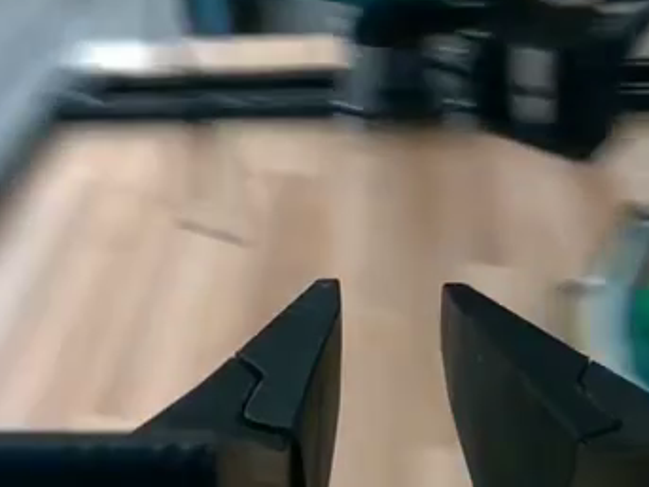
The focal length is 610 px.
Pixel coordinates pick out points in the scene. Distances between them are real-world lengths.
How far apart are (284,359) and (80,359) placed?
1.288 feet

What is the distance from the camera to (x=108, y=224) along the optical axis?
53.2 cm

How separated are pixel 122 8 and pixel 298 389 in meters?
3.682

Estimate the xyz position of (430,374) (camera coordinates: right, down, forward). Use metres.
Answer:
(0.068, 0.083, 0.397)

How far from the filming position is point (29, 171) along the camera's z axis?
0.601 metres

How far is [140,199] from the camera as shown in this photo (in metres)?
0.553

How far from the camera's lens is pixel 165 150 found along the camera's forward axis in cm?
60.7

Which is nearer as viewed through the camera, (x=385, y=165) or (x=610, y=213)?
(x=610, y=213)

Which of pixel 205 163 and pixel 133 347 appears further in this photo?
pixel 205 163

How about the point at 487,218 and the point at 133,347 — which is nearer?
the point at 133,347

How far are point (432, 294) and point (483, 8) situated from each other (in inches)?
11.78

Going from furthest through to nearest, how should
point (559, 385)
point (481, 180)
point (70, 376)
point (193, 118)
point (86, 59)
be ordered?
1. point (86, 59)
2. point (193, 118)
3. point (481, 180)
4. point (70, 376)
5. point (559, 385)

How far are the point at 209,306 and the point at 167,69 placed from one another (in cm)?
40.0

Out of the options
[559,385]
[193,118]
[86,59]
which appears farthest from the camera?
[86,59]

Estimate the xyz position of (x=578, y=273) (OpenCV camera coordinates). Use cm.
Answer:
(18.6, 2.2, 44.6)

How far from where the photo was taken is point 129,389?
0.408 metres

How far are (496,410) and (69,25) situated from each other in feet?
11.819

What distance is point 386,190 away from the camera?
0.534 meters

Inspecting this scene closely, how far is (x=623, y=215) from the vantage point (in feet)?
1.595

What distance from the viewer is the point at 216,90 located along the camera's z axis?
2.268 feet

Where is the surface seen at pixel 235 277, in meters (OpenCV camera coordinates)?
(-0.068, 0.025, 0.473)

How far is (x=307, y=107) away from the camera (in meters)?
0.627

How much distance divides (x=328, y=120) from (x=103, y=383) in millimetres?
339
